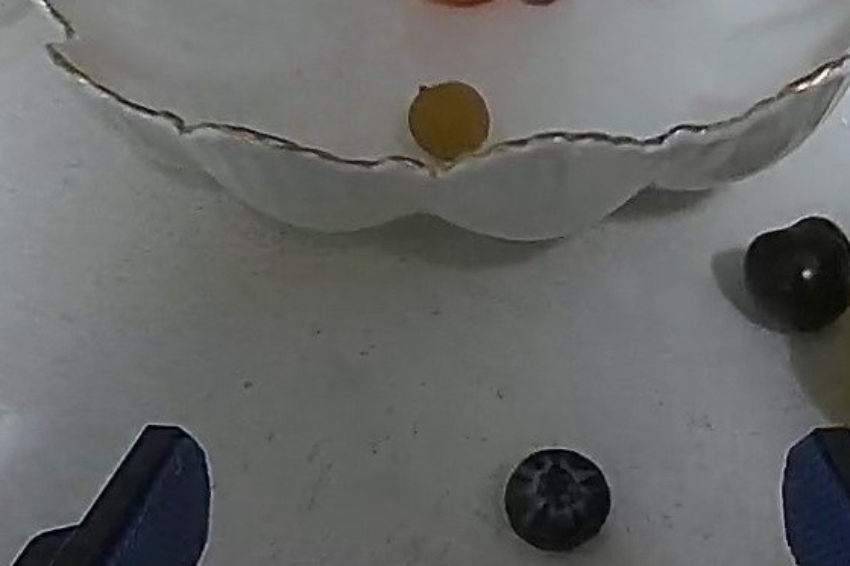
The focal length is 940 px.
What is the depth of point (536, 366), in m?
0.227
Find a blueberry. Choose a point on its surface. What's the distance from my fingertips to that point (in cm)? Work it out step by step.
Where the fingertips would meet: pixel (493, 436), depth ~ 13.1 cm
Blueberry: pixel (560, 501), depth ~ 18.8 cm
Forward = object depth - fingertip depth = 18.8 - 13.1 = 5.7 cm
Right of the fingertips ~ 1.4 cm
Down from the fingertips ~ 3.0 cm
Distance = sqrt(forward**2 + right**2 + down**2) = sqrt(5.7**2 + 1.4**2 + 3.0**2) = 6.6 cm
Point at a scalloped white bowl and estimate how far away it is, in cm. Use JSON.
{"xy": [231, 8], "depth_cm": 31.9}
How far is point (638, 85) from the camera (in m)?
0.287
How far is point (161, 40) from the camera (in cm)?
28.8
